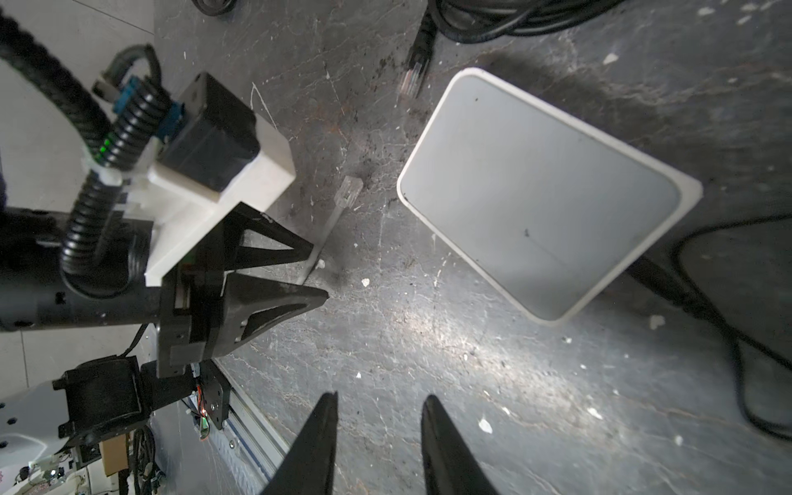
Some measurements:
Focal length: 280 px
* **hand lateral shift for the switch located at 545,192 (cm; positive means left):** -7.0
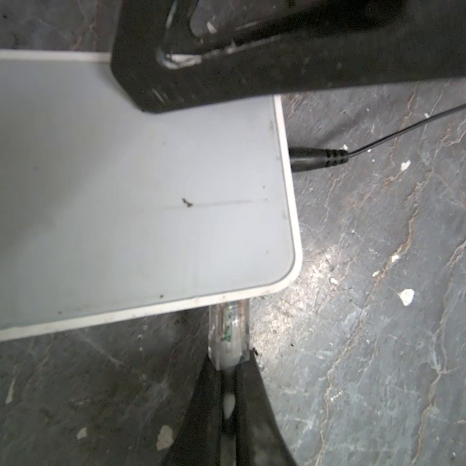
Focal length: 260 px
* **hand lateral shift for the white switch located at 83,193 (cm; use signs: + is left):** 4.1
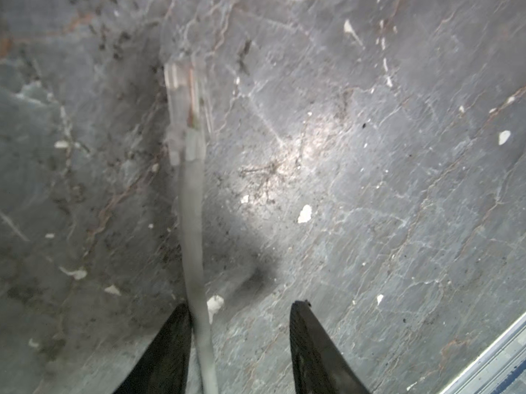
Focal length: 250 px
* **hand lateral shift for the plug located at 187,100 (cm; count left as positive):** 1.5
